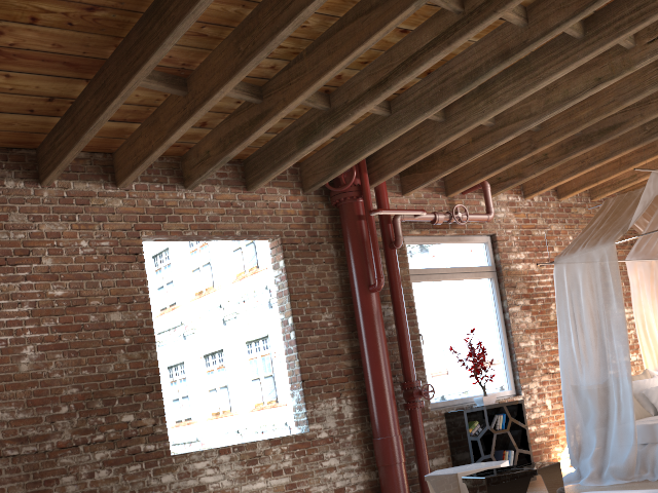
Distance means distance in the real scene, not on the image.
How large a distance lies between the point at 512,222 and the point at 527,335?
1.29 m

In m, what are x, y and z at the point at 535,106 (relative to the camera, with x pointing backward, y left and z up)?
(-7.75, -1.76, 1.20)

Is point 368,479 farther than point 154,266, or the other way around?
point 154,266

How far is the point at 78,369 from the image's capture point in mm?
7179

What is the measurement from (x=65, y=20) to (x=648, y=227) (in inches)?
226

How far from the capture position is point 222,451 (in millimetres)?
7616

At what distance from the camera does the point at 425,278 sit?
932cm

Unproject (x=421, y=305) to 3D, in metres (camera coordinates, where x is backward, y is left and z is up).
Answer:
(-9.23, -0.94, -0.60)

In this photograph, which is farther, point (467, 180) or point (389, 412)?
point (467, 180)

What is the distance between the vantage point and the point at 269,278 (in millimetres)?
29922

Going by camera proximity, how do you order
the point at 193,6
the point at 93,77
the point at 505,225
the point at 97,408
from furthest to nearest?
the point at 505,225, the point at 97,408, the point at 93,77, the point at 193,6

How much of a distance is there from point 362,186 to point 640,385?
10.8 ft

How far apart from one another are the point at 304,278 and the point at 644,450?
3.42 m

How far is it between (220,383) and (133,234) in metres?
25.9

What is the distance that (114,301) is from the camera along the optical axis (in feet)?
24.5

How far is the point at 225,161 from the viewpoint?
7.51m

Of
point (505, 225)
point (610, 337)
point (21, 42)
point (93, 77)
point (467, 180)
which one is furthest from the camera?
point (505, 225)

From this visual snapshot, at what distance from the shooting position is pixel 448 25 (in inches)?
237

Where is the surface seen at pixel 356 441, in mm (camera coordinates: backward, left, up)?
(-8326, -251, -1803)

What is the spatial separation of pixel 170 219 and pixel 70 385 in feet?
5.31

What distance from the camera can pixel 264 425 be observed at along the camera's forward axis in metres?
30.5

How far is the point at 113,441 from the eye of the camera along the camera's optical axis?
7.18 m

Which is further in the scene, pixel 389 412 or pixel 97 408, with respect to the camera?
pixel 389 412
